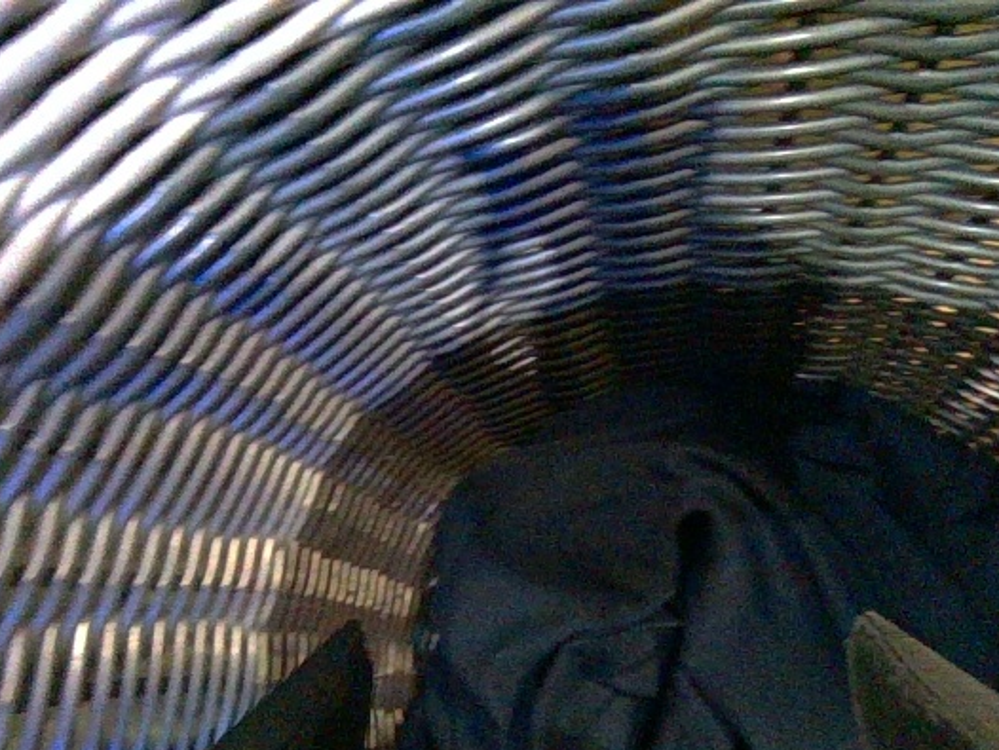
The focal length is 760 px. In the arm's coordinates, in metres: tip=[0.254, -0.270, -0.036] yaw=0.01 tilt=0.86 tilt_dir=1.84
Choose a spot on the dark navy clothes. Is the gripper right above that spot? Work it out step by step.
Dark navy clothes: pixel (720, 648)
Where the gripper would land: (688, 671)
Gap right in the picture ≈ 0.010 m
Gap up in the picture ≈ 0.007 m
Picture right, in the arm's axes = (cos(yaw), sin(yaw)) = (cos(0.01), sin(0.01)) = (1.000, 0.010)
Picture up, in the arm's axes = (-sin(yaw), cos(yaw)) = (-0.010, 1.000)
Move = gap right · picture right + gap up · picture up = 0.010 · (1.000, 0.010) + 0.007 · (-0.010, 1.000) = (0.010, 0.007) m
Target = tip + move = (0.254, -0.270) + (0.010, 0.007) = (0.264, -0.263) m
Distance to move = √(0.010² + 0.007²) = 0.012 m
Lined up (within 0.02 m)? 0.012 < 0.02, so yes
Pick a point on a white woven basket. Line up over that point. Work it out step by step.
White woven basket: pixel (209, 380)
Where the gripper would land: (688, 671)
Gap right in the picture ≈ -0.114 m
Gap up in the picture ≈ 0.070 m
Picture right, in the arm's axes = (cos(yaw), sin(yaw)) = (cos(0.01), sin(0.01)) = (1.000, 0.010)
Picture up, in the arm's axes = (-sin(yaw), cos(yaw)) = (-0.010, 1.000)
Move = gap right · picture right + gap up · picture up = -0.114 · (1.000, 0.010) + 0.070 · (-0.010, 1.000) = (-0.115, 0.069) m
Target = tip + move = (0.254, -0.270) + (-0.115, 0.069) = (0.139, -0.201) m
Distance to move = √((-0.115)² + 0.069²) = 0.134 m
Lined up before moving (within 0.02 m)? 0.134 ≥ 0.02, so no
